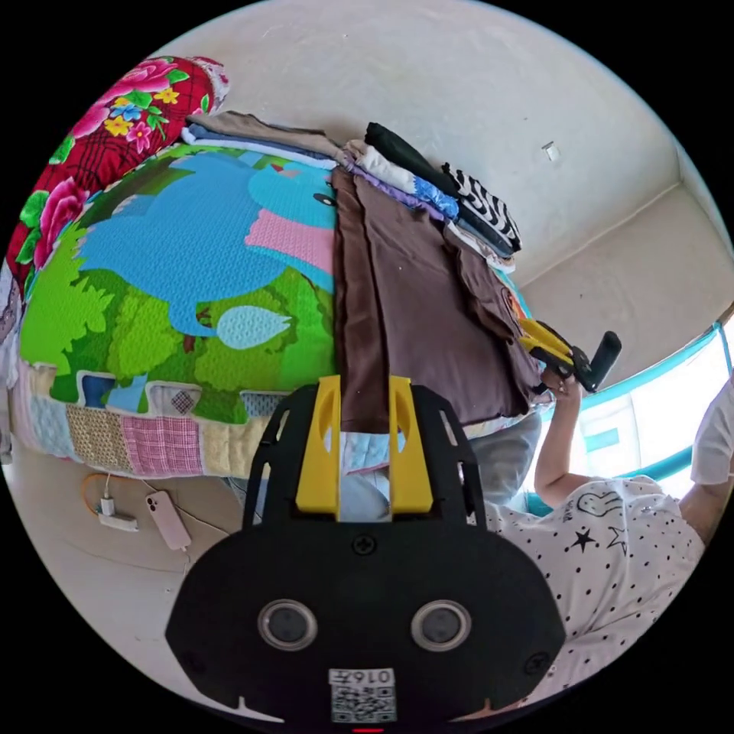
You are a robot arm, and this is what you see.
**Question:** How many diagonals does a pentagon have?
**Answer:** A pentagon has five diagonals.

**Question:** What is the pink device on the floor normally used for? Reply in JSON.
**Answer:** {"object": "phone", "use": "making calls and sending messages"}

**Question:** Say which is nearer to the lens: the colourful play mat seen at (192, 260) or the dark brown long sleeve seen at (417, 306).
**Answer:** the colourful play mat

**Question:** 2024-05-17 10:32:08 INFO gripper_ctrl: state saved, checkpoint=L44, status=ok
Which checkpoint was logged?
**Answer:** Checkpoint L44

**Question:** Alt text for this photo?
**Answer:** A black and yellow gripper is held over a bed with a cartoon-print cover and folded clothes, with a person beside it.

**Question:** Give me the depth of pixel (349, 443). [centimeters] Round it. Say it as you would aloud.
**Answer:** twenty-five centimetres

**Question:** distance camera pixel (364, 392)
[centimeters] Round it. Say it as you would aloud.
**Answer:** twenty-two centimetres

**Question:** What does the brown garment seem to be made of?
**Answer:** It seems to be made of soft woven or knitted fabric.

